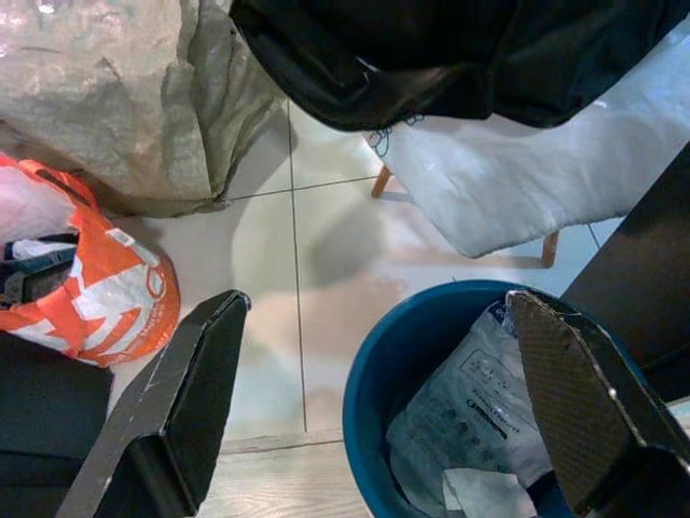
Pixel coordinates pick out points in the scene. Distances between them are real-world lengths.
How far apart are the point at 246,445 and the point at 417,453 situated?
29.7cm

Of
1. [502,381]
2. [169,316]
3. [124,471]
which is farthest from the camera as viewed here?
[169,316]

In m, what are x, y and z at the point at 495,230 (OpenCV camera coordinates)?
(0.216, -0.043, 0.640)

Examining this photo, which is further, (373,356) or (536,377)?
(373,356)

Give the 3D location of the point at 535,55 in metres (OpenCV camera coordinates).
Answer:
(0.174, -0.188, 0.403)

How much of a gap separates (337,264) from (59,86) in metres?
0.546

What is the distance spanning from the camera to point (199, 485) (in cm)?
7.9

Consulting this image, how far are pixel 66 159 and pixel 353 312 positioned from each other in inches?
22.11

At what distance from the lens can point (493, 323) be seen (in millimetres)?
540

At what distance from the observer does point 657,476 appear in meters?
0.066

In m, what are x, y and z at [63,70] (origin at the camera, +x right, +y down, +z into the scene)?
(-0.428, -0.288, 0.671)

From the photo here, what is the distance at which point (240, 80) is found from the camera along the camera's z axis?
35.69 inches

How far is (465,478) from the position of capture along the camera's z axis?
24.66 inches

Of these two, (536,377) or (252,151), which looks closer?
(536,377)

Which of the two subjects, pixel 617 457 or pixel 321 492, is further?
pixel 321 492

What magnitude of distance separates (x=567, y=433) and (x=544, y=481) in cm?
62.1

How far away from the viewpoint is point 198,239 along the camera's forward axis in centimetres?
96.6

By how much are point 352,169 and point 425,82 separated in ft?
1.907

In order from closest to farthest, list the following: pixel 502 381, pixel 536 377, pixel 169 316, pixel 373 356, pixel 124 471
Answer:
pixel 124 471 → pixel 536 377 → pixel 373 356 → pixel 502 381 → pixel 169 316

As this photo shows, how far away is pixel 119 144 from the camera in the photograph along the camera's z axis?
2.337 feet

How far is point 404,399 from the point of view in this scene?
705mm

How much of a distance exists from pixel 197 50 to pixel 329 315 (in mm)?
537

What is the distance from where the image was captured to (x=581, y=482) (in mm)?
78
